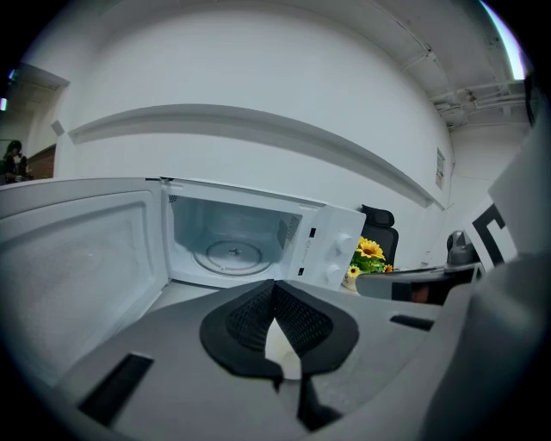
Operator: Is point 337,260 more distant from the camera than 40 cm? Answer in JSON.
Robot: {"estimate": false}
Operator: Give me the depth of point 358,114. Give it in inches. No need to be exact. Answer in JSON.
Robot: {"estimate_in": 29}
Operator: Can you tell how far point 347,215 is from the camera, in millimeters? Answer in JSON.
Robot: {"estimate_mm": 246}
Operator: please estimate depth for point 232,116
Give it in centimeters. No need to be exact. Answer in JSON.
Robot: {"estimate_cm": 74}
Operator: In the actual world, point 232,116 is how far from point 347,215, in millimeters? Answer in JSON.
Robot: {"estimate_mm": 972}
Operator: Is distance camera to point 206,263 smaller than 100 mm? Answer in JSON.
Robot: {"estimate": false}
